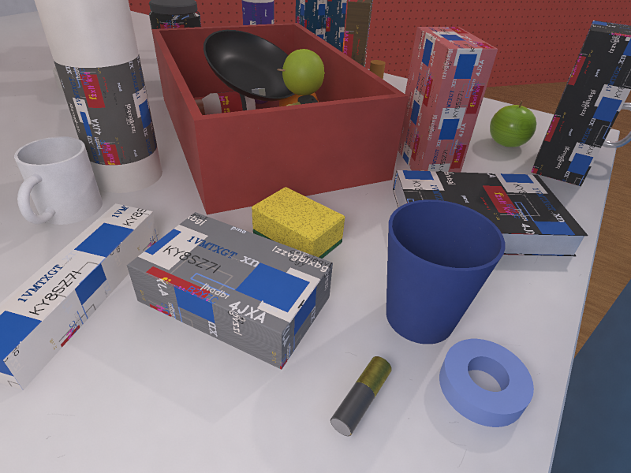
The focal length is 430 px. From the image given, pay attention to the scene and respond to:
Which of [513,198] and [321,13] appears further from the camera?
[321,13]

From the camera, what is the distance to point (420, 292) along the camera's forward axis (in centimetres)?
33.4

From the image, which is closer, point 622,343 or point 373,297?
point 373,297

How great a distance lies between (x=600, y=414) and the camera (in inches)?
29.02

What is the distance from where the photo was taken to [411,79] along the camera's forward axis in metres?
0.600

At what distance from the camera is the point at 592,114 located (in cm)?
55.9

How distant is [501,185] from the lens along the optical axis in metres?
0.543

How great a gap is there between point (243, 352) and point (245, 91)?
383 mm

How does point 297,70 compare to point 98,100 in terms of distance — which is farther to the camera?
point 297,70

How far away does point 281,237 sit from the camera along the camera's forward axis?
0.459 metres

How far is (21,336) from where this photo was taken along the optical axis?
0.318 m

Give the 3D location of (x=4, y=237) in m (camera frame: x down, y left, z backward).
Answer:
(0.001, 0.339, -0.464)

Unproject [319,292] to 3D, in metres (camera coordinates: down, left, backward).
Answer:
(0.049, -0.003, -0.379)

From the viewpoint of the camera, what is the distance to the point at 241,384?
341 mm

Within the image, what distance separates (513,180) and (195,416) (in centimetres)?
46.8

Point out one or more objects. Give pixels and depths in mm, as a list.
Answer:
- bowl [247, 64]: 682 mm
- battery [360, 396]: 318 mm
- box [443, 97]: 528 mm

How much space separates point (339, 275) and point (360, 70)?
0.317 meters

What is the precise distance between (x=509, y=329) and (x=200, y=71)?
0.660 metres
